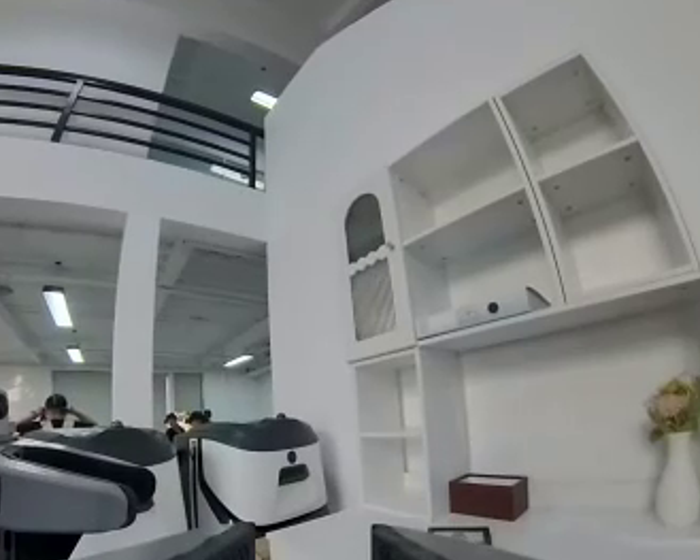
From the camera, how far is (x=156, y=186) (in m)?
1.939

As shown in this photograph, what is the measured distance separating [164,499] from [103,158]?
2.050m

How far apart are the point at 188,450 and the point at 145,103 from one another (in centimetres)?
284.6

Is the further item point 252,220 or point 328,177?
point 252,220

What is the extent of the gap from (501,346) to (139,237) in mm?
1955

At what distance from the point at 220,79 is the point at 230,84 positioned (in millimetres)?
154

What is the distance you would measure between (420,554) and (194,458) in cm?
138.6

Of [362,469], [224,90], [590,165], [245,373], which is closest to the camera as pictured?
[590,165]

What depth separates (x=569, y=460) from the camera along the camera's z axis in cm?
71.1

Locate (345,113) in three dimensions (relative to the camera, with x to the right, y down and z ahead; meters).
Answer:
(-0.013, -0.978, 1.889)

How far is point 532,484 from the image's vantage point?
2.475 ft

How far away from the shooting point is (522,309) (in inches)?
28.07

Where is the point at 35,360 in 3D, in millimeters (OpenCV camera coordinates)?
(-5228, 1008, 3825)

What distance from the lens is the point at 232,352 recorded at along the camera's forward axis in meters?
4.573

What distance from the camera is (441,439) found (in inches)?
33.32

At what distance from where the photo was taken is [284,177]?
233.7cm

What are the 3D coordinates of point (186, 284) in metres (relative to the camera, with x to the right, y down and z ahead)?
(-1.676, -0.014, 3.111)

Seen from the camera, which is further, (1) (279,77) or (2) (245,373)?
(2) (245,373)

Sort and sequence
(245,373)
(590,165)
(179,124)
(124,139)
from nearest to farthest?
1. (590,165)
2. (124,139)
3. (179,124)
4. (245,373)

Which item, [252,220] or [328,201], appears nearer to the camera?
[328,201]

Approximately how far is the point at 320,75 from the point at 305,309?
67.41 inches

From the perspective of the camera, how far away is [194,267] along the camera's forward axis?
2.826m

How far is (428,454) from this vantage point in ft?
2.585
